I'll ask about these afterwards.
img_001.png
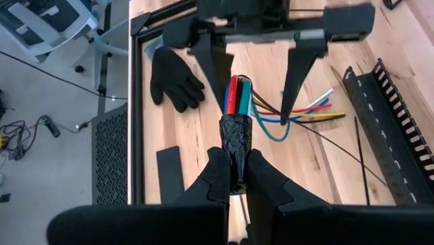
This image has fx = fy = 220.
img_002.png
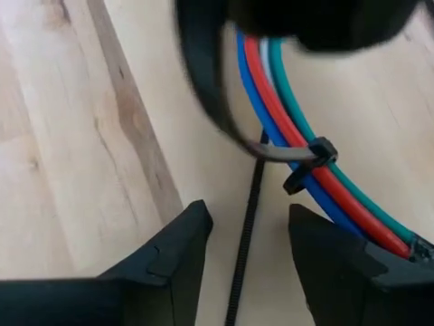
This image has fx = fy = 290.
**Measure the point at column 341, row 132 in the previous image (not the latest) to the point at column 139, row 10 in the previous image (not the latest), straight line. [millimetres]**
about 632 millimeters

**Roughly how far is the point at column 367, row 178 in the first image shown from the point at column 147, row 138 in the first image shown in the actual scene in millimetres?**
about 432 millimeters

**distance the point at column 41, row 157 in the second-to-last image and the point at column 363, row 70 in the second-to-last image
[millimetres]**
about 2234 millimeters

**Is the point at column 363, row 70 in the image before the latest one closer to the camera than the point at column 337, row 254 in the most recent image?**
nope

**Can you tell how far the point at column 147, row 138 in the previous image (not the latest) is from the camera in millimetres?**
about 498 millimeters

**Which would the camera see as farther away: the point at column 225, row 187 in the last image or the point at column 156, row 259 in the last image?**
the point at column 225, row 187 in the last image

